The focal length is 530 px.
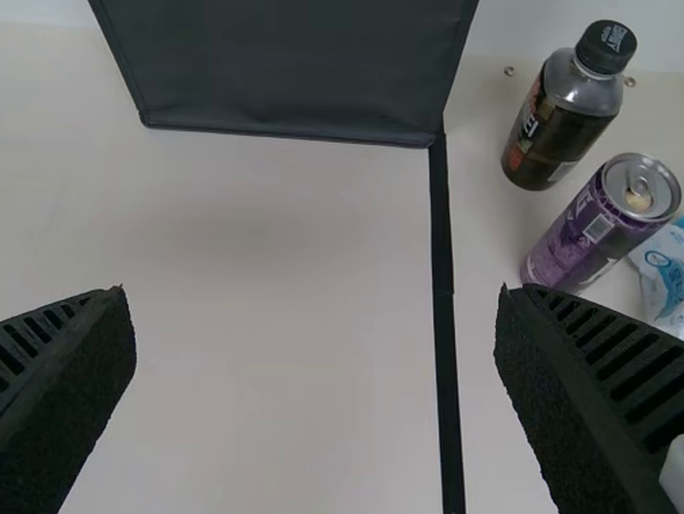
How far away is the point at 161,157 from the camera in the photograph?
1.703 ft

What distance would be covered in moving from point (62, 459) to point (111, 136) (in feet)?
1.64

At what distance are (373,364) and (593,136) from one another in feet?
0.88

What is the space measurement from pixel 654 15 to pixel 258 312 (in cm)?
51.0

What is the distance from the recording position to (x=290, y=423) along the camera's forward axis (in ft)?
1.37

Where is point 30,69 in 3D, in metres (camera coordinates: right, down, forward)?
(-0.324, -0.194, 0.558)

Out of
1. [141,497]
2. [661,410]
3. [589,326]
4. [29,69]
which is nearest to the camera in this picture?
[661,410]

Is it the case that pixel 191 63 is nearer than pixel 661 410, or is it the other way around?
pixel 661 410

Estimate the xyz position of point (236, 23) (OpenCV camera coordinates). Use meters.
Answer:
(-0.084, -0.184, 0.424)

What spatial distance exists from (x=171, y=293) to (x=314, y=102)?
21.7 cm

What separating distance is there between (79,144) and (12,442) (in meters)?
0.51

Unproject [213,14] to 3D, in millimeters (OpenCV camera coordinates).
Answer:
(-100, -189, 417)

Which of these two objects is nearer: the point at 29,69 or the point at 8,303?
the point at 8,303

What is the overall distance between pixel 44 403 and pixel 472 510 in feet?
1.27

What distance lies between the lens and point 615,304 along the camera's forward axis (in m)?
0.48

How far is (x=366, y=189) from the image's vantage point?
0.52 metres

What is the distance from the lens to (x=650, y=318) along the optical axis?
46.0 centimetres

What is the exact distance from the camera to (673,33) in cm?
56.7

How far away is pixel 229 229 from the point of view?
48.9cm

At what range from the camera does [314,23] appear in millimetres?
420

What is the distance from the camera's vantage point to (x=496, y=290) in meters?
0.48

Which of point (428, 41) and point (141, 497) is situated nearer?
point (141, 497)

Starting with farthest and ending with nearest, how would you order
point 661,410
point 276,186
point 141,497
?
point 276,186 > point 141,497 > point 661,410
